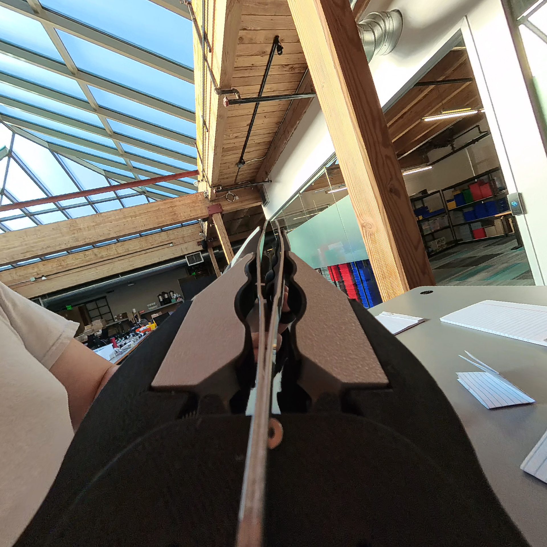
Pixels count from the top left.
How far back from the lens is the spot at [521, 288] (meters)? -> The camera is 0.536 m from the spot at [521, 288].
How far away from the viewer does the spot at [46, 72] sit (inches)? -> I'd estimate 147.6 in.
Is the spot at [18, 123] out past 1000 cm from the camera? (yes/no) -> no
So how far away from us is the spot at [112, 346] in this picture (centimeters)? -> Maybe 362.0 cm.
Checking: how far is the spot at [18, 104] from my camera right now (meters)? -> About 4.502 m.
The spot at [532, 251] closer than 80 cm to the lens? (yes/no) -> no
